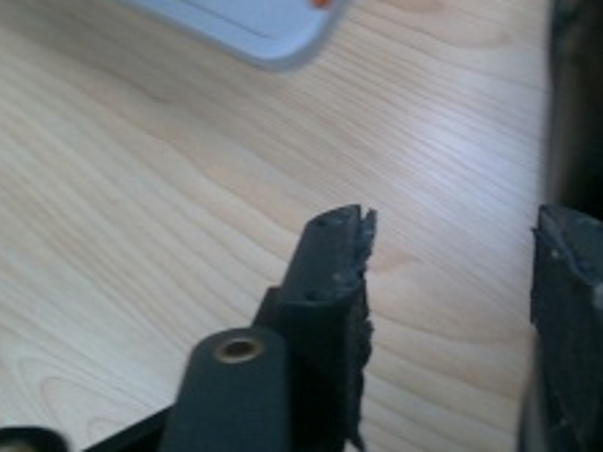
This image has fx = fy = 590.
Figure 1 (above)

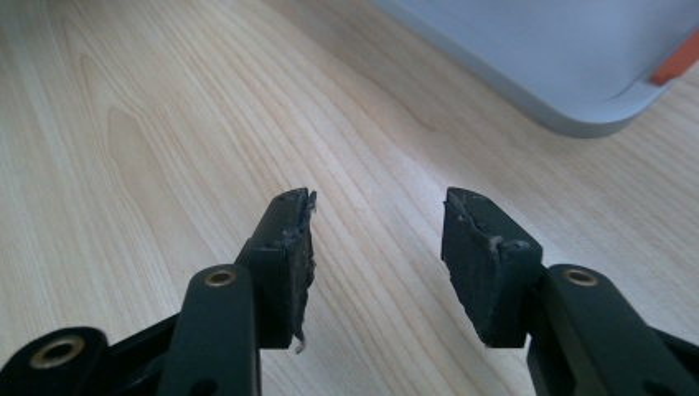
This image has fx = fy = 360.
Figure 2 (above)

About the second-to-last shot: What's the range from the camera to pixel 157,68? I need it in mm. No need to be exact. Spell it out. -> Two hundred eighty-three millimetres.
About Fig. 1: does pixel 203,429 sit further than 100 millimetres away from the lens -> No.
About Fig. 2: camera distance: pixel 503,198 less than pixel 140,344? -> No.
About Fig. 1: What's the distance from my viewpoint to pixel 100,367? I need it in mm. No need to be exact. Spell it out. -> Two hundred sixty-one millimetres.
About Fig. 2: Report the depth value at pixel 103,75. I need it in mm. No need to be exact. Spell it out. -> Two hundred thirty-three millimetres.
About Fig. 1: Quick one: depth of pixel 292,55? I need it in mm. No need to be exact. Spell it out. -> Two hundred forty-seven millimetres.
